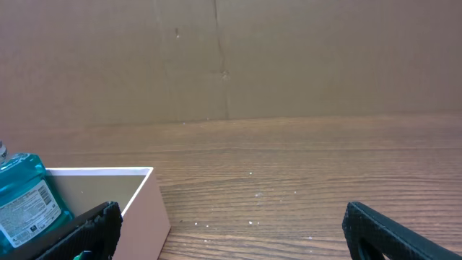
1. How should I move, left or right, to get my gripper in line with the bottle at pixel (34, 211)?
Left
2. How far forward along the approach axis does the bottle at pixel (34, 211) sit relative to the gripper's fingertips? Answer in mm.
138 millimeters
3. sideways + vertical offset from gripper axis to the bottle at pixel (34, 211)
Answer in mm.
234 millimeters left, 134 millimeters down
